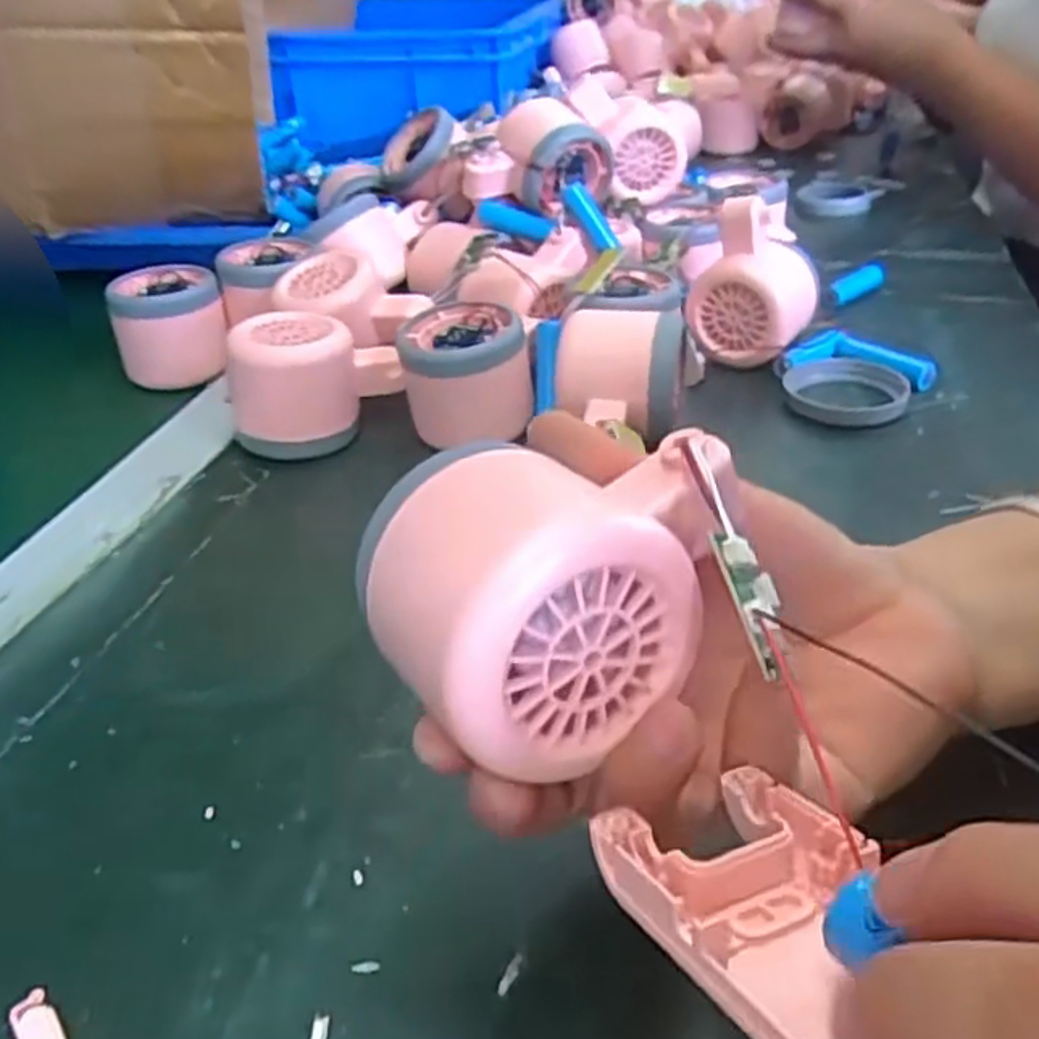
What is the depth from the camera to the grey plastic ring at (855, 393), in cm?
47.1
